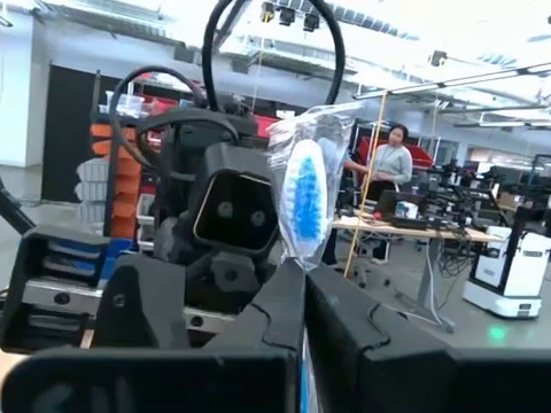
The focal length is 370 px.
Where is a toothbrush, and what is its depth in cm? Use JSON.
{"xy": [303, 184], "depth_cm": 10.4}
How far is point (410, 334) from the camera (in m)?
0.061
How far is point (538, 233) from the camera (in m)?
3.198
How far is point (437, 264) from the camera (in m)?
3.020
